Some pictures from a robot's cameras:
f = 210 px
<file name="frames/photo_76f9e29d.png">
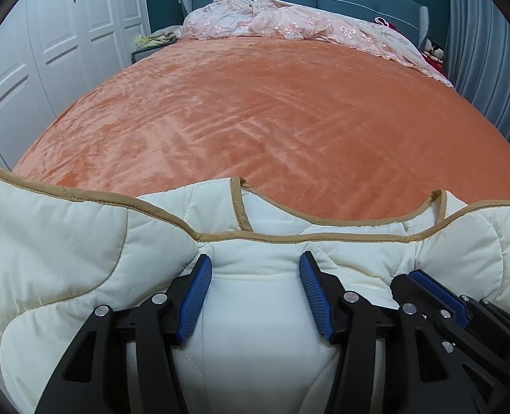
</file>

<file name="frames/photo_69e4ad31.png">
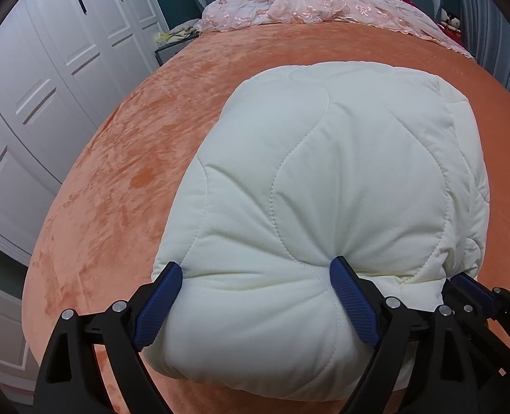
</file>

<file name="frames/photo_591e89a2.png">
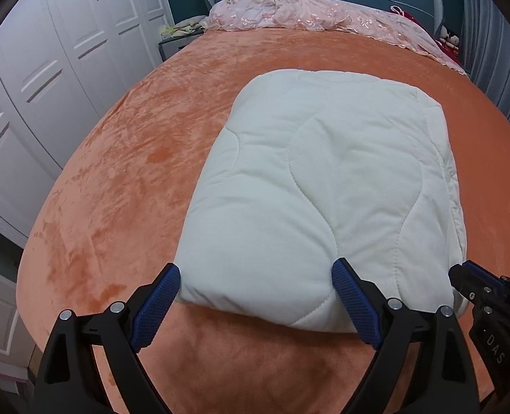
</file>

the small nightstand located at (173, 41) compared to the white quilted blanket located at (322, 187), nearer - the white quilted blanket
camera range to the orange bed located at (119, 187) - 276 mm
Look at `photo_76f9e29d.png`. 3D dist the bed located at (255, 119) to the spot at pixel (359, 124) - 134 mm
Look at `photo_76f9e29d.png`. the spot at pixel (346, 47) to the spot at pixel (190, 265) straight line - 1211 mm
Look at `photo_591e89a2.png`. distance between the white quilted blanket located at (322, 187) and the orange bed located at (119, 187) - 294 mm
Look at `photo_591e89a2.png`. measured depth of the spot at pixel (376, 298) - 72 mm
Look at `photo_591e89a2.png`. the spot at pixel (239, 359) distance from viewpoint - 149 mm
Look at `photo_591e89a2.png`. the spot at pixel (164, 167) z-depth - 287 mm
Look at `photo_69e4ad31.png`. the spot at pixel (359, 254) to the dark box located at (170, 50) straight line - 1842 mm
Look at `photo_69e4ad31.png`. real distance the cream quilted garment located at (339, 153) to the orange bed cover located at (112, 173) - 347 mm
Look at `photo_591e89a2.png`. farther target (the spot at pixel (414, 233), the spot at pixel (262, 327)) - the spot at pixel (262, 327)
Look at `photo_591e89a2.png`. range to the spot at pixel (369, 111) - 152 mm
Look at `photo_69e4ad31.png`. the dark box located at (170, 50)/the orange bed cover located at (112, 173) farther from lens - the dark box
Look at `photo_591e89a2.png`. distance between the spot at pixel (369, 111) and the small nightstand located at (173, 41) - 1794 mm
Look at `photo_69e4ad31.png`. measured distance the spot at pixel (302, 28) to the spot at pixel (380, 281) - 986 mm
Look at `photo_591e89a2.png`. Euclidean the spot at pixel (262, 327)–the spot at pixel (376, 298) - 124 mm
